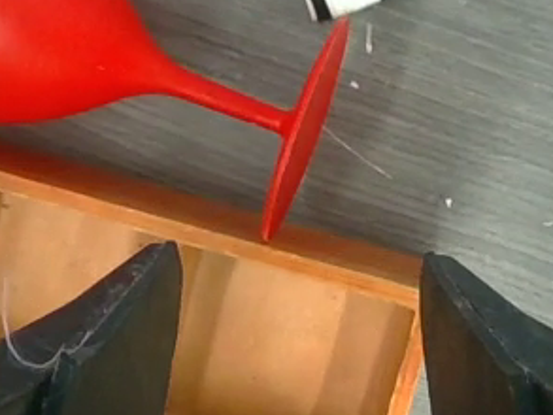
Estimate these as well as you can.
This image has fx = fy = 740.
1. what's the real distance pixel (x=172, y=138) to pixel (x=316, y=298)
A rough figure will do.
8 cm
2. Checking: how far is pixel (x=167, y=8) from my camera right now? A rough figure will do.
28 cm
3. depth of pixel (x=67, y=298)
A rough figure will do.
30 cm
